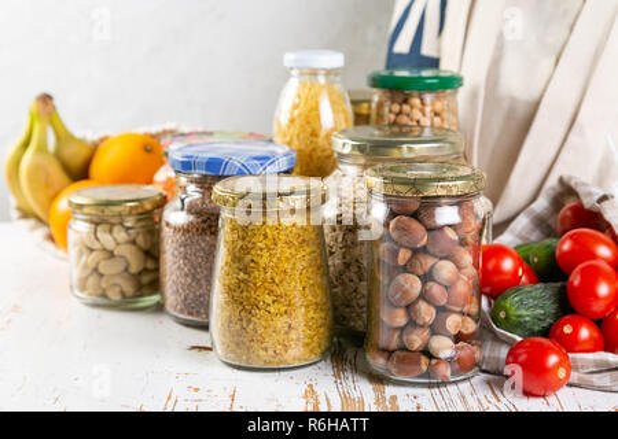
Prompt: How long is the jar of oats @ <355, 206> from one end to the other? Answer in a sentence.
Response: I'd say 13.9 cm.

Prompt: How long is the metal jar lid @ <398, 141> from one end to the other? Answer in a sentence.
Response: I'd say 8.7 cm.

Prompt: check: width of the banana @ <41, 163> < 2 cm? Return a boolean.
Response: False

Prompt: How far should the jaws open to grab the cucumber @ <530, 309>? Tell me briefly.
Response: Maybe 3.4 cm.

